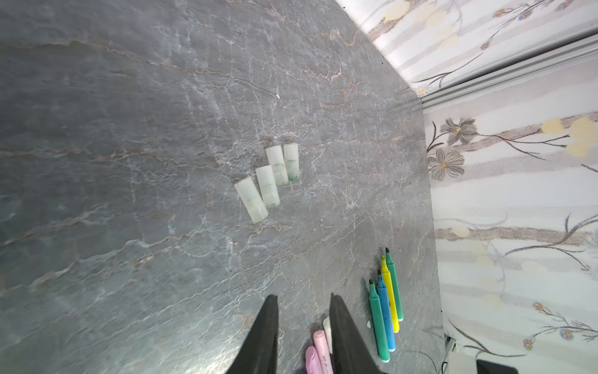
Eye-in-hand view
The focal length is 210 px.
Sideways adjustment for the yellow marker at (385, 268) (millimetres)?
right: 135mm
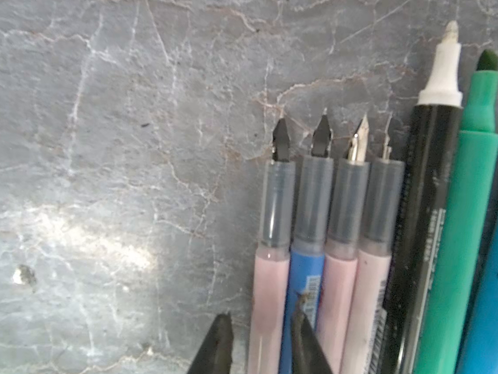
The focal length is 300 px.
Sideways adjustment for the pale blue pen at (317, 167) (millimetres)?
right: 20mm
